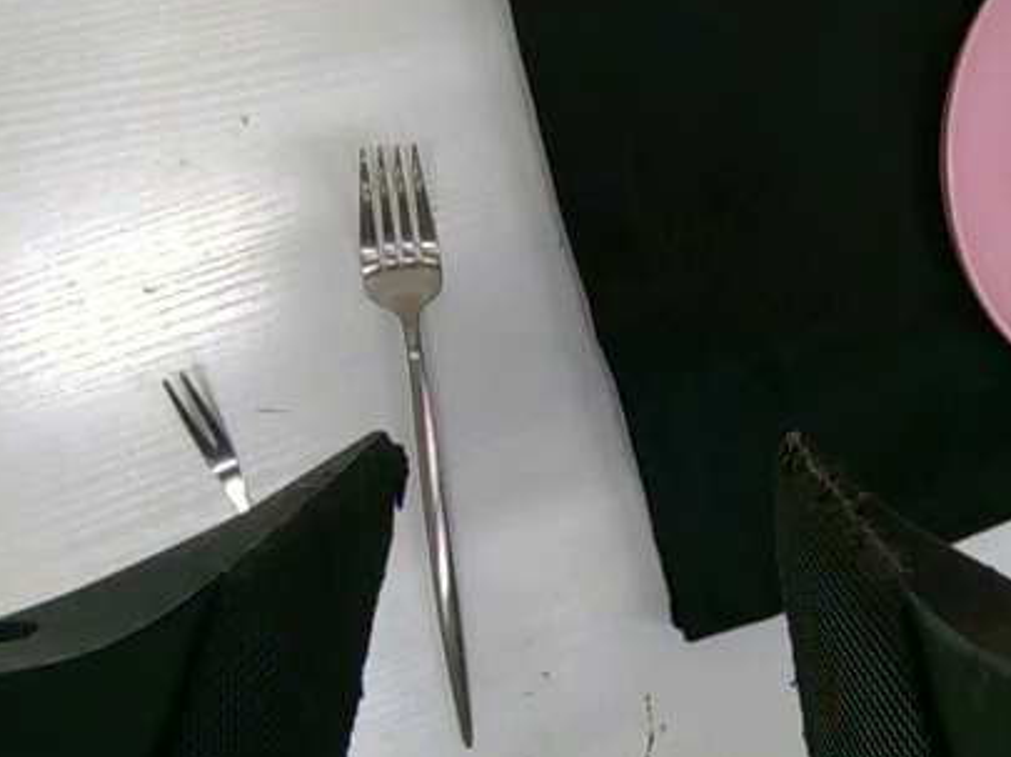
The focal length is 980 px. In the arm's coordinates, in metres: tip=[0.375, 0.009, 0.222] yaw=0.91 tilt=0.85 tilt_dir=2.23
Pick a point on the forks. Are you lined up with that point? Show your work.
Forks: pixel (413, 361)
Where the gripper would land if it went straight down: (448, 347)
Error right in the picture ≈ -0.013 m
Error up in the picture ≈ -0.004 m
Picture right, in the arm's axes = (cos(yaw), sin(yaw)) = (cos(0.91), sin(0.91)) = (0.614, 0.790)
Picture up, in the arm's axes = (-sin(yaw), cos(yaw)) = (-0.790, 0.614)
Move = error right · picture right + error up · picture up = -0.013 · (0.614, 0.790) + (-0.004) · (-0.790, 0.614) = (-0.005, -0.013) m
Goal = tip + move = (0.375, 0.009) + (-0.005, -0.013) = (0.370, -0.004) m
Length of the move = √((-0.005)² + (-0.013)²) = 0.014 m
Lined up (within 0.02 m)? 0.014 < 0.02, so yes
